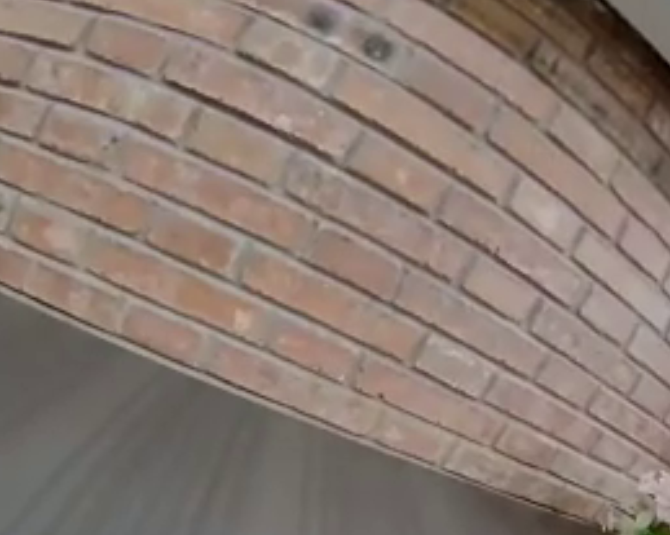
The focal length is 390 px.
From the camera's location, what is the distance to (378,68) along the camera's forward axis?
0.468 metres

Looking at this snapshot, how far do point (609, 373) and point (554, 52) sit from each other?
1.548 ft

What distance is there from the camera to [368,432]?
49.1 centimetres

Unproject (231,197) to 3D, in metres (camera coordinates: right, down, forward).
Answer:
(-0.118, -0.082, 0.470)

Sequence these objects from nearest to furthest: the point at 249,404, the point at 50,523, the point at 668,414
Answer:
the point at 50,523, the point at 249,404, the point at 668,414

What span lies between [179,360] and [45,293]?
0.198 metres

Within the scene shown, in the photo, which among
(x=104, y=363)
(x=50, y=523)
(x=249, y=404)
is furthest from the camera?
(x=249, y=404)

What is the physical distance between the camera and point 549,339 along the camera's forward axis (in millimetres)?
495

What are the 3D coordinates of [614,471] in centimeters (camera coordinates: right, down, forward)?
(49.7, 33.6, 51.2)

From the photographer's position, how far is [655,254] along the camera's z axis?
1.615ft

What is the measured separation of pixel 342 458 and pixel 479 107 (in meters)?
0.461

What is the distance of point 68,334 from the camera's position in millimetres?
432

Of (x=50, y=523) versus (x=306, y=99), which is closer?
(x=50, y=523)

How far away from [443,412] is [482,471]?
13.0 cm

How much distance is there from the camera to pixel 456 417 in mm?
495

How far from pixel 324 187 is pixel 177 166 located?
0.560 ft

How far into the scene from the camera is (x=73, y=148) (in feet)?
1.507

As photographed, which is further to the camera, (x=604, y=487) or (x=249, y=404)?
(x=604, y=487)

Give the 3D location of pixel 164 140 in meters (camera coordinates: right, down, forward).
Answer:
(-0.196, -0.152, 0.464)

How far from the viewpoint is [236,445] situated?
1.184 feet

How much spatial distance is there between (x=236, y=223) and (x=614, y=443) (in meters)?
0.675

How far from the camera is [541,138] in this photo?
0.478 m

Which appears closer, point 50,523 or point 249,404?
point 50,523
